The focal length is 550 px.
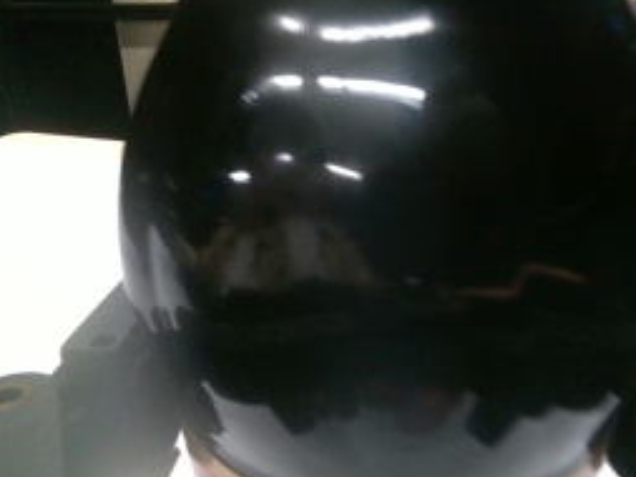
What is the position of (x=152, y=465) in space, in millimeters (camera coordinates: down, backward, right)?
(33, -79, -24)

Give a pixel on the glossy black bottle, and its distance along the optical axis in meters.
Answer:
[408, 197], 0.052 meters

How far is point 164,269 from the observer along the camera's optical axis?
6.2cm

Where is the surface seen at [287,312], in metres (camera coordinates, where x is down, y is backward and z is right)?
(0.008, -0.055, -0.003)

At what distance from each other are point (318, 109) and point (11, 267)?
1.217ft

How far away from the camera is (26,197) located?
0.466 m

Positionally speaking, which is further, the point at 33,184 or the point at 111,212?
the point at 33,184

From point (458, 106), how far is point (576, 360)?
0.099 ft

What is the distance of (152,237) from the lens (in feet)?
0.204

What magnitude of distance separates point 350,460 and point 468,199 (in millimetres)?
32

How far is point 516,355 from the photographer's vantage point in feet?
0.181

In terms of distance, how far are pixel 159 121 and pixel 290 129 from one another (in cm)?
1.7

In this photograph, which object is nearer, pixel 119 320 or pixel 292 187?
pixel 292 187

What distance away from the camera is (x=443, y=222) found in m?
0.052

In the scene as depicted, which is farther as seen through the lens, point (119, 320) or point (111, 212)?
point (111, 212)

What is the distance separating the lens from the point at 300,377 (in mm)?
57

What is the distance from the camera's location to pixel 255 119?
5.5 centimetres

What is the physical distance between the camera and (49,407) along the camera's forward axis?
6.2 cm
